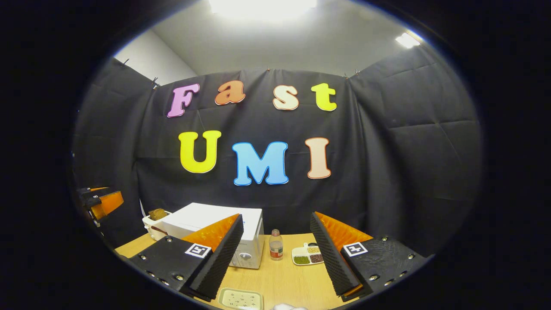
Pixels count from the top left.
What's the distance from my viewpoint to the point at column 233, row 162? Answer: 846 mm
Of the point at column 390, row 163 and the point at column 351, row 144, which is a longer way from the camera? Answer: the point at column 351, row 144
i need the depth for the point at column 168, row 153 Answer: 788 mm
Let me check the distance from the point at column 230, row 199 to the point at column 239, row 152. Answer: 353 mm
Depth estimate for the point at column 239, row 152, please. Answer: 855 mm
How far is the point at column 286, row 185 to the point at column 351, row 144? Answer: 568 mm
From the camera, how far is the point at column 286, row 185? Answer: 839 mm
